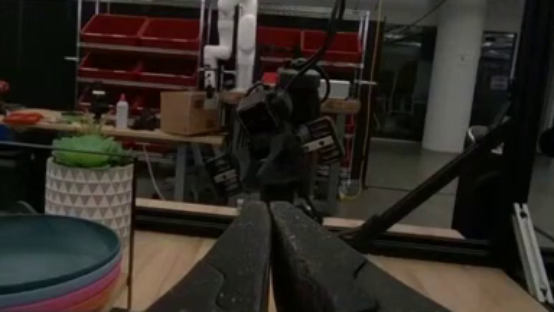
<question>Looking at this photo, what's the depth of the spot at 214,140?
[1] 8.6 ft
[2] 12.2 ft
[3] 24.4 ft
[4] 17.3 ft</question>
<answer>1</answer>
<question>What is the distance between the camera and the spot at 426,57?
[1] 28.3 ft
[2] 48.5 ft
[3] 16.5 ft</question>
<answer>3</answer>
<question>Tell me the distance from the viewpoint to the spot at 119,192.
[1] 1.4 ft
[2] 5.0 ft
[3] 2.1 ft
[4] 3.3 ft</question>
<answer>3</answer>
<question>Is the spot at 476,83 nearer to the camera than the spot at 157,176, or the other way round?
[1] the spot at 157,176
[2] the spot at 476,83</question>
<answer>1</answer>
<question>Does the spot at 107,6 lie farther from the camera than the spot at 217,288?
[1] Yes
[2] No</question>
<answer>1</answer>
